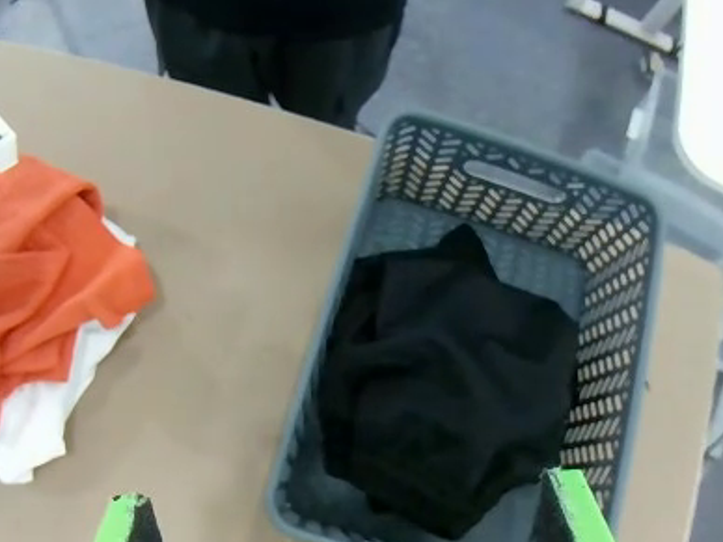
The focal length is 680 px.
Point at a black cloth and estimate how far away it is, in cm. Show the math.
Pixel: (448, 365)
Endpoints: (325, 352), (568, 408)
Apparent span = sqrt((568 - 325)^2 + (408 - 352)^2) = 249 px
True span: about 16.2 cm
Distance from the camera = focal length * true span / apparent span = 680 * 16.2 / 249 = 44.2 cm
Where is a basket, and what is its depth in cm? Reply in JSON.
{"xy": [569, 235], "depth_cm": 55.7}
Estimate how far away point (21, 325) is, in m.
0.428
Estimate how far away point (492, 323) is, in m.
0.444
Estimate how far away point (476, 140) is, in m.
0.476
